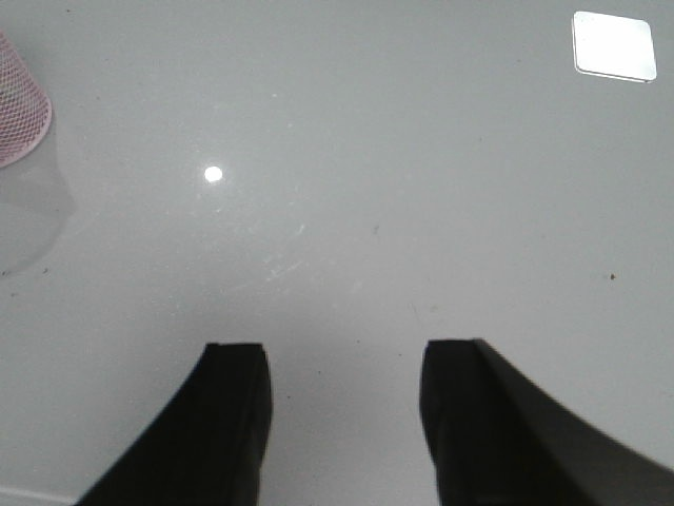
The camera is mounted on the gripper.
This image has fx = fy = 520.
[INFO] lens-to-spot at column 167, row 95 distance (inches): 15
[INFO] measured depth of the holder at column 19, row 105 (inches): 13
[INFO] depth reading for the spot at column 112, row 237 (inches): 13
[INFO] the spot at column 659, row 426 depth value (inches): 11
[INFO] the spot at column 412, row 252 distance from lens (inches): 13
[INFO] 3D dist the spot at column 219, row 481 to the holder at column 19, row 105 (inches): 13
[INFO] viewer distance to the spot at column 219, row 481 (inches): 3
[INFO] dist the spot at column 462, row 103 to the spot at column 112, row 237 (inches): 10
